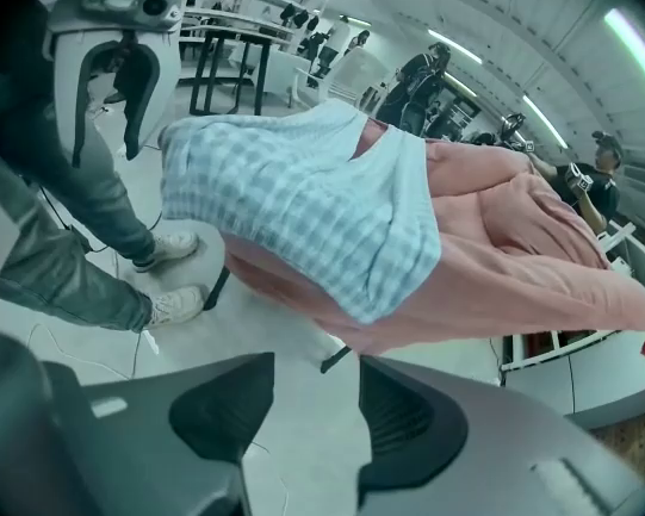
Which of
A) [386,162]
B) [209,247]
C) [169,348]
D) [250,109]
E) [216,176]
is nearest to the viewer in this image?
[216,176]

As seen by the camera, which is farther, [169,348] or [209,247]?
[209,247]

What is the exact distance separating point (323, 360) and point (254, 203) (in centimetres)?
69.0

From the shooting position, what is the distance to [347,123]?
42.8cm

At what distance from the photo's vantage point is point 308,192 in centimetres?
14.4

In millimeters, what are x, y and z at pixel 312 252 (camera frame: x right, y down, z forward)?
(-8, -5, 155)

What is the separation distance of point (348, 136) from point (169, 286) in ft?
2.57

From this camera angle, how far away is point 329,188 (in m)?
0.16

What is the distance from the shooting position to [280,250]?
0.508 ft

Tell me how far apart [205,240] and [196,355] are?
0.47 meters

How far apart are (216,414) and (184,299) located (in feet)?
2.25

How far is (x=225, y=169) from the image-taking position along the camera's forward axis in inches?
5.24

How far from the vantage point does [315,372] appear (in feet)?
2.04

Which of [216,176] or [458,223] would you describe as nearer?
[216,176]

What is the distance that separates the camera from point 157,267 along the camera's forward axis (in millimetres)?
561

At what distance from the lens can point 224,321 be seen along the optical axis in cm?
59.2

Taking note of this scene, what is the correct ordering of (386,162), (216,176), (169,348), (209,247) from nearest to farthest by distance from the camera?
(216,176)
(386,162)
(169,348)
(209,247)

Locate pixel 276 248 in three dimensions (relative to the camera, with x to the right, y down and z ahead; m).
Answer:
(-0.041, -0.009, 0.154)

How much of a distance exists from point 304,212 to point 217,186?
0.261 feet

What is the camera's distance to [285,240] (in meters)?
0.15

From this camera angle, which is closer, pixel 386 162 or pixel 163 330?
pixel 386 162

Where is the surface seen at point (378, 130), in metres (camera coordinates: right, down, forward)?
(0.174, -0.398, 0.482)

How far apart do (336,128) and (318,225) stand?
15.02 inches
